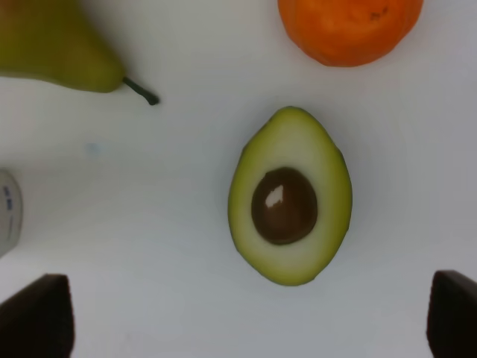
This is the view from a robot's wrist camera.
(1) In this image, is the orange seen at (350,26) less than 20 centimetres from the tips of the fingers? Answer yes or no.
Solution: yes
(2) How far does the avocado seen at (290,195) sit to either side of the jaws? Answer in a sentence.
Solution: Seen from the wrist camera, the avocado seen at (290,195) is offset from the fingertips by 2.2 centimetres right.
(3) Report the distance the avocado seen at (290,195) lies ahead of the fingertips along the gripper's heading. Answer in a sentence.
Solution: The approach depth from the fingertips to the avocado seen at (290,195) is about 10.8 centimetres.
